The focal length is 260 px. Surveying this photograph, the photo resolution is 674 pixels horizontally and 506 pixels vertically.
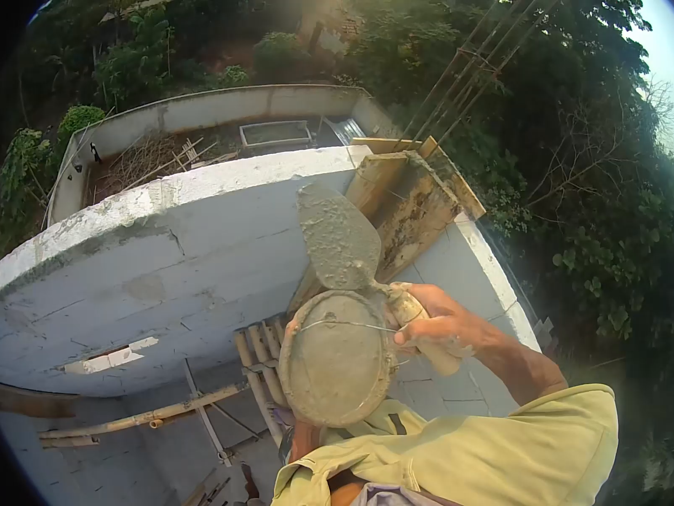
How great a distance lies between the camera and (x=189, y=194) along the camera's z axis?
1.245 feet

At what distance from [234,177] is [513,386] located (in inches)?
22.37

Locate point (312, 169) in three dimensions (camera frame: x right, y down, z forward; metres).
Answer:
(-0.050, -0.163, 0.489)

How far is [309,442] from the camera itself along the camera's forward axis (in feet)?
1.460

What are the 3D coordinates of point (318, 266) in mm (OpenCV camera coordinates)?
(-20, 15, 275)

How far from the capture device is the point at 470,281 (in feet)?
1.790

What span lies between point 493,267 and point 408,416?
415mm

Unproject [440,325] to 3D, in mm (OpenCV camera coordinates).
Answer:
(99, 71, 231)

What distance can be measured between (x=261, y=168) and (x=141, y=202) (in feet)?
0.755

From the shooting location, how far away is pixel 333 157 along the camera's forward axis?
1.714 feet

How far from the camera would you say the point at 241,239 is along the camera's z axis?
22.84 inches

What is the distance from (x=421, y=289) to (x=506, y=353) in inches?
5.49

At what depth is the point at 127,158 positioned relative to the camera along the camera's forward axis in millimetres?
5426

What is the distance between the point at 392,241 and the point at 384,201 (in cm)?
12.4

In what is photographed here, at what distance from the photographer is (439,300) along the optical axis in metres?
0.255

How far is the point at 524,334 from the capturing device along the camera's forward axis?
0.462 meters

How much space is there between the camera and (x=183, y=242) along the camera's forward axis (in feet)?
1.493

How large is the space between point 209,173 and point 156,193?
0.342 feet
